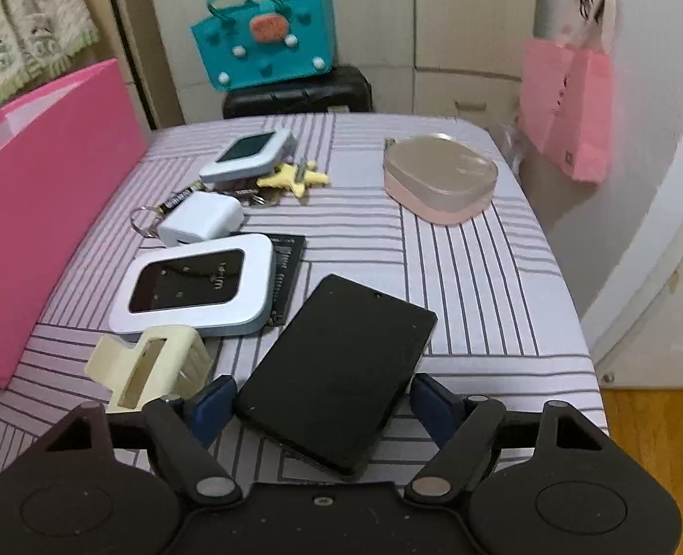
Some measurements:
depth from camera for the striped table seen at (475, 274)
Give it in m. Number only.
0.204
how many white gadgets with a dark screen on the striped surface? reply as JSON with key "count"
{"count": 2}
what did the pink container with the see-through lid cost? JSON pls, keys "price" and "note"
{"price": null, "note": "can't tell the price from a photo"}
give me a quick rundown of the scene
A gripper is reaching over a striped surface with a flat black rectangular item between its jaws. Small items like white gadgets, a yellow star and a pink container are spread around it. Cabinets and a few colorful bags are in the background.
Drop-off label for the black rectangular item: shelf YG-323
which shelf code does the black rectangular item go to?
Shelf YG-323
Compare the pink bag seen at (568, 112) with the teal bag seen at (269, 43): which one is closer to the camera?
pink bag
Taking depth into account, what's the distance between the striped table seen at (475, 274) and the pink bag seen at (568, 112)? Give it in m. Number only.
0.635
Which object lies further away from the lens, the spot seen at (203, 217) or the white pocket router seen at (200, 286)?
spot seen at (203, 217)
